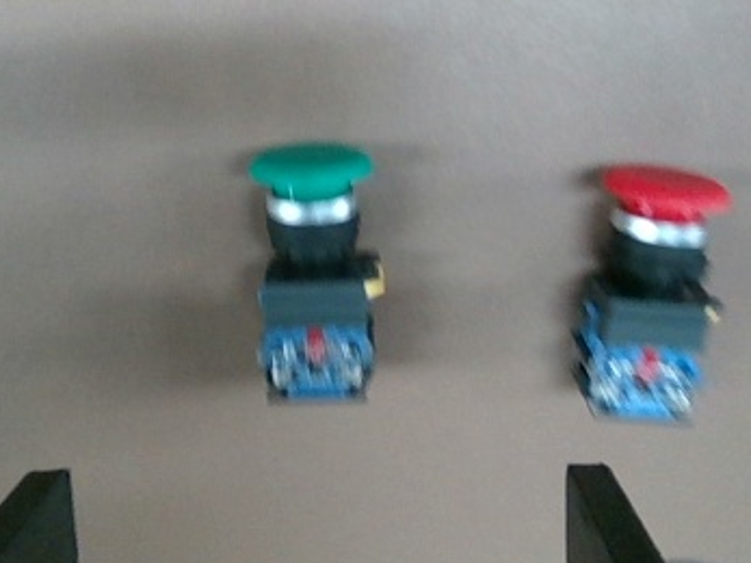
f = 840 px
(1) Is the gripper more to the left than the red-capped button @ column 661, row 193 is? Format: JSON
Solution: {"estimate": true}
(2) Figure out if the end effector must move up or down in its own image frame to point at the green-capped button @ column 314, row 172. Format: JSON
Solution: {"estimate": "up"}
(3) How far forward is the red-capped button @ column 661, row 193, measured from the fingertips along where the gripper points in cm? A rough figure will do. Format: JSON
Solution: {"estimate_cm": 9}
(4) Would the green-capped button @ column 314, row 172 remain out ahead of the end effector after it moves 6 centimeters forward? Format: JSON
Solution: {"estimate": true}
